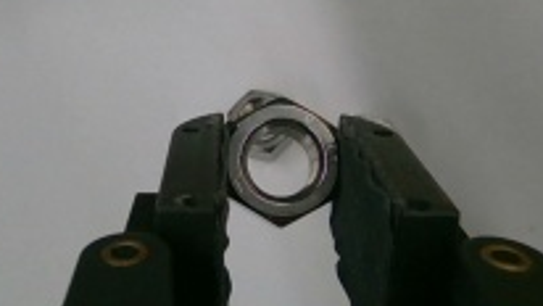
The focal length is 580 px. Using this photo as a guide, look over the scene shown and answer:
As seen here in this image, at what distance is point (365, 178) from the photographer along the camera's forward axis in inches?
3.31

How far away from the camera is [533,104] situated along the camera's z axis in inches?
8.02

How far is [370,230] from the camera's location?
8.1 centimetres

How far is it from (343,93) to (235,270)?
0.072 metres

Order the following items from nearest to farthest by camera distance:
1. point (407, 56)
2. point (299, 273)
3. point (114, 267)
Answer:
point (114, 267)
point (299, 273)
point (407, 56)

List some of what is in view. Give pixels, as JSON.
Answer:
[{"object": "nut", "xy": [280, 162]}]

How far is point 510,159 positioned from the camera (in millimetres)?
198

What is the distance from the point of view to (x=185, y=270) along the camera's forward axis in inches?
2.88

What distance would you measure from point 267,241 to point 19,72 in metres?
0.114

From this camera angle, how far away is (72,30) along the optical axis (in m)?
0.217

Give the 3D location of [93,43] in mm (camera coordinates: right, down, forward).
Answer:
(-69, -42, 215)

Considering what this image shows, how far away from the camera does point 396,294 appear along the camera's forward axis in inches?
2.95

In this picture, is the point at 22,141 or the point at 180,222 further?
the point at 22,141

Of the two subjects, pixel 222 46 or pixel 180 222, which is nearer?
pixel 180 222

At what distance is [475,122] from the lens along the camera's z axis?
0.663 ft

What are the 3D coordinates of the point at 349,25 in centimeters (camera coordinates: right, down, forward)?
(2.9, -4.8, 21.4)

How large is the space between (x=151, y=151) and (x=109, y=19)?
2.28 inches

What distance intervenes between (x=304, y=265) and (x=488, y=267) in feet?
0.408
